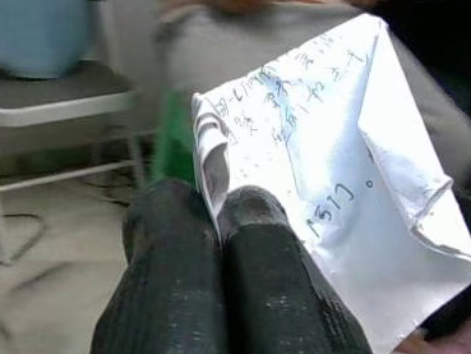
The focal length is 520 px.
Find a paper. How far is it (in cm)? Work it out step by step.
Location: (319, 129)
Endpoints: (273, 60), (394, 346)
Size in pixels = √((394 − 273)² + (346 − 60)²) = 311 px
Real size ≈ 7.0 cm
Distance = focal length × real size ÷ size in pixels = 520 × 7.0 ÷ 311 = 11.7 cm
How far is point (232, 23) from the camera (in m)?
0.824
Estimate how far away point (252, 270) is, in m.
0.068
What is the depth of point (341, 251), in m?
0.114
